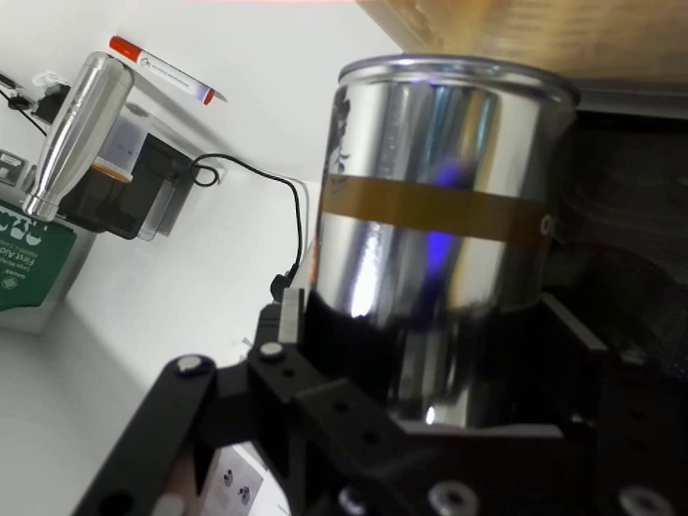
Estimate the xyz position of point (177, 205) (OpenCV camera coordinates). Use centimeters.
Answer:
(-42.0, -13.2, 120.3)

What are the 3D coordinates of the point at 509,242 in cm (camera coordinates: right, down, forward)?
(4.2, -0.4, 13.1)

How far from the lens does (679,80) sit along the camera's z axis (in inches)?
8.03

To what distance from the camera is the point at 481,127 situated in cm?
12.3

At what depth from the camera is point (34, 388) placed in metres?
1.153

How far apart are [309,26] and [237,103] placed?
27.6cm

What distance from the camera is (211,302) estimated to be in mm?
965

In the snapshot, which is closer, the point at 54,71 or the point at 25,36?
the point at 25,36

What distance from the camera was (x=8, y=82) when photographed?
4.017 feet

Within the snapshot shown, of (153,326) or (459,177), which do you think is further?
(153,326)

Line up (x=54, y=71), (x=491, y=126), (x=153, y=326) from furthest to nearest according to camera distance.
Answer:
(x=153, y=326) → (x=54, y=71) → (x=491, y=126)

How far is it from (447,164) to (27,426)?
1.132m

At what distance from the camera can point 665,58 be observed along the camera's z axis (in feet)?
0.675

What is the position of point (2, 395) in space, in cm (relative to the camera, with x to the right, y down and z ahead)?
(-75.6, 30.6, 102.7)

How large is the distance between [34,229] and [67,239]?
0.099 m

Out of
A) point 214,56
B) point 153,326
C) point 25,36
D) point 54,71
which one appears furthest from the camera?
point 153,326

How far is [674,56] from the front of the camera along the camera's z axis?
0.665 ft

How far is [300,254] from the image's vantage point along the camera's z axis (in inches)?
32.46

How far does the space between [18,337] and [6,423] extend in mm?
613

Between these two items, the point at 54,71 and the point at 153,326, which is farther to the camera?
the point at 153,326

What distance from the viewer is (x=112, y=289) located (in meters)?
1.308

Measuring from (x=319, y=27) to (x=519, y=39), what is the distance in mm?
206

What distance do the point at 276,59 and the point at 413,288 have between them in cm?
41.9
